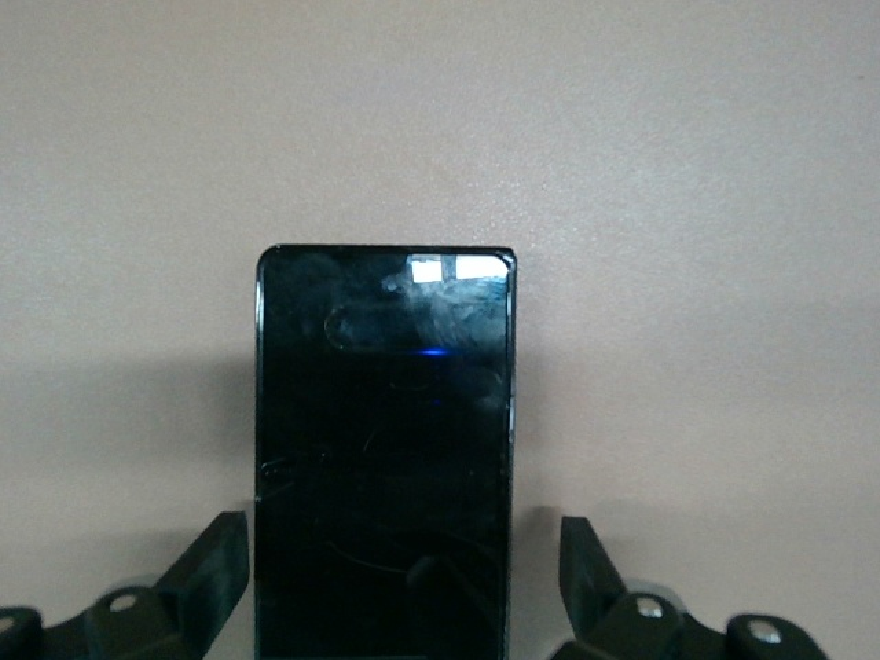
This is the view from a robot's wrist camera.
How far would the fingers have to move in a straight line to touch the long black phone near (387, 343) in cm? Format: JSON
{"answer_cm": 6.3}
